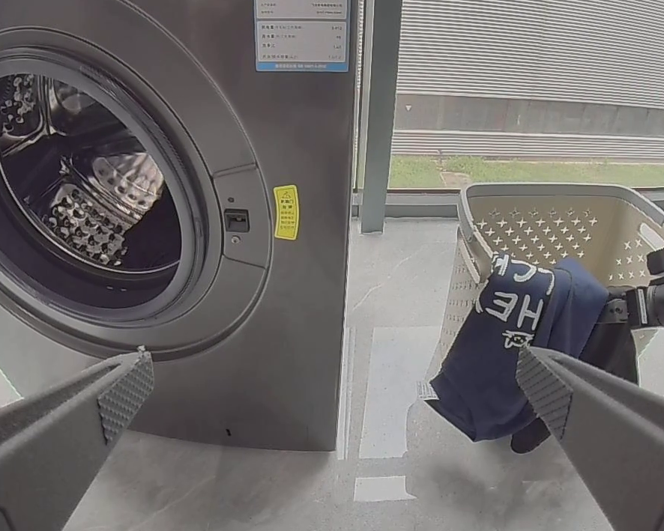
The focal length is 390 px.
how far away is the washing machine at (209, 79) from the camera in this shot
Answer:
About 25.8 centimeters
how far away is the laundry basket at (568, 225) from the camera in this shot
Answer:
About 68.9 centimeters
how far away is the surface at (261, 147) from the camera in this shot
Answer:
About 29.1 centimeters
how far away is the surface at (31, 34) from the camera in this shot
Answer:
About 23.6 centimeters
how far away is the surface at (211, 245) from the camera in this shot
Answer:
About 36.5 centimeters
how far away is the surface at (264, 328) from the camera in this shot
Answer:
About 42.7 centimeters
